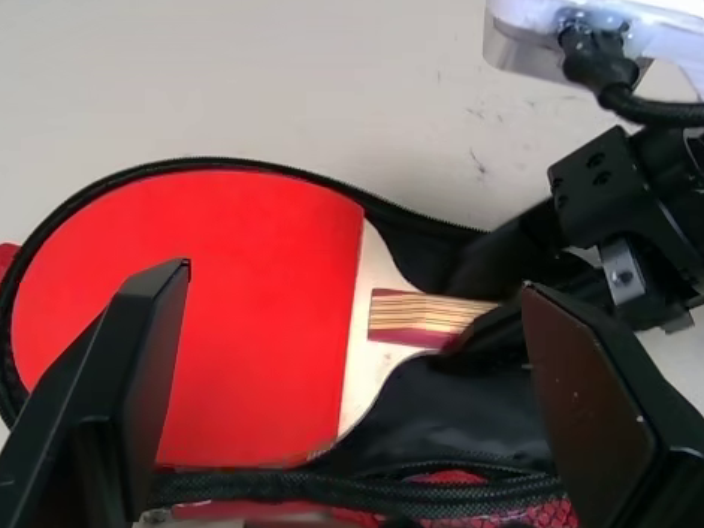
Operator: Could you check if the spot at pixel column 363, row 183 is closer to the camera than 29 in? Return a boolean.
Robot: True
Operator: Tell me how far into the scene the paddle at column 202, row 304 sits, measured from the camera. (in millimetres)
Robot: Approx. 253 mm
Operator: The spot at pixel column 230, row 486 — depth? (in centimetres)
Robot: Approx. 20.3 cm
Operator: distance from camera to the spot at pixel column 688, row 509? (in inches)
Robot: Approx. 3.3 in
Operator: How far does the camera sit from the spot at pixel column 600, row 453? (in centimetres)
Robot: Approx. 9.6 cm
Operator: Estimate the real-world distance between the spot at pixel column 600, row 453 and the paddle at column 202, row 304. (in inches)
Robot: Approx. 7.4 in
